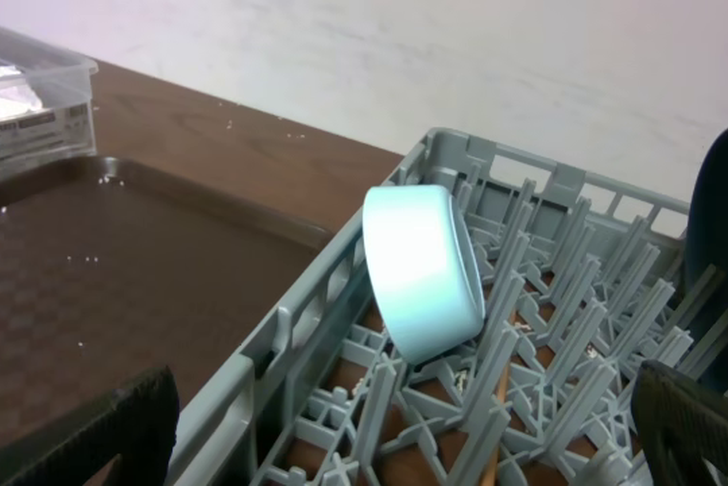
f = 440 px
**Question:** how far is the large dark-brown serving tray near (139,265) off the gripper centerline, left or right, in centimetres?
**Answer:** 21.2 cm left

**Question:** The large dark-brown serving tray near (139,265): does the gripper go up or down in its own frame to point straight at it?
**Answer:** down

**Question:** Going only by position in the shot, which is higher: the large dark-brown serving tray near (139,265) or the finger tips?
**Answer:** the large dark-brown serving tray near (139,265)

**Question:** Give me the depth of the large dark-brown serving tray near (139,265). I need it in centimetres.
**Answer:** about 33.9 cm

